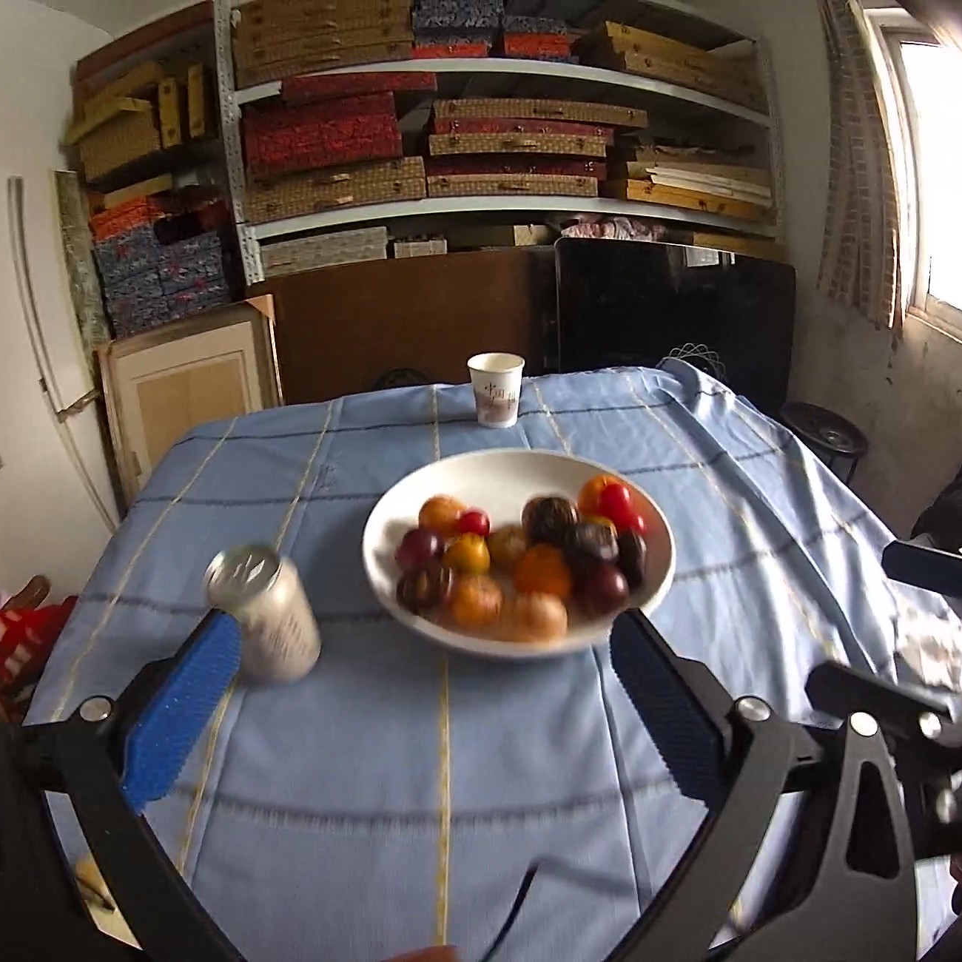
> need distance the paper cup at (494,372) to the small red tomato at (473,522)
No need to be exact.
250 millimeters
> Ignore everything else; how wide is the paper cup at (494,372)? No need to be exact.
60 millimeters
> Is the dark fruit at (420,546) or is the paper cup at (494,372) the farther one from the camera?
The paper cup
